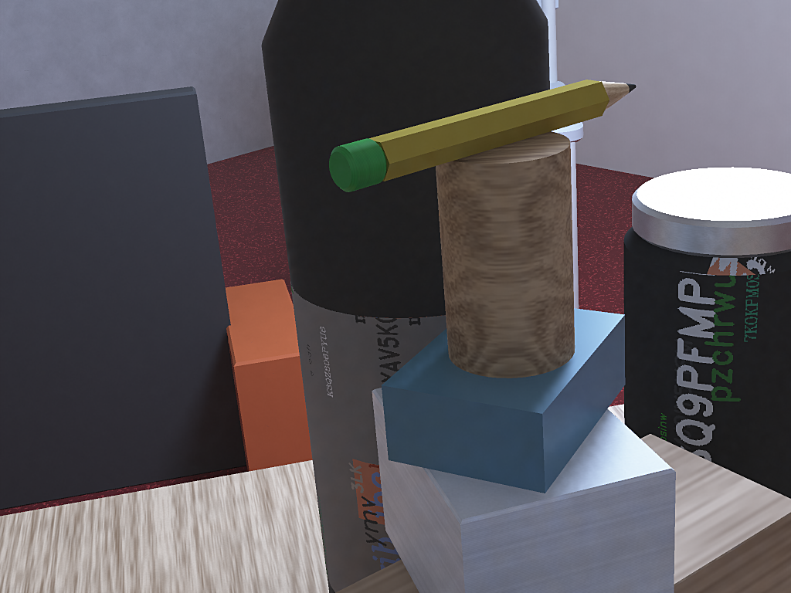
Could you estimate how far the block near (504,411) is from the camera? Answer: That's 25.7 centimeters.
Could you estimate how far the cylinder near (509,257) is from the camera? Answer: That's 25.8 centimeters.
Could you estimate how far the jar near (712,318) is from the camera? Answer: That's 43.1 centimeters.
Could you estimate how far the pencil near (470,133) is from the camera? Answer: That's 25.1 centimeters.
Could you estimate how far pixel (259,120) is from the camera? Answer: That's 381.2 centimeters.
